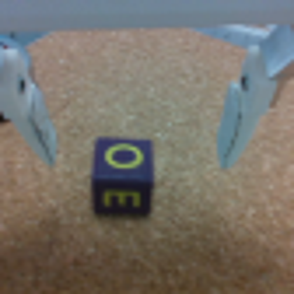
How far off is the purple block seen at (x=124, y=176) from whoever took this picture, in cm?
21.1 centimeters
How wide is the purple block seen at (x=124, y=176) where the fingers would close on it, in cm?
3.2 centimeters
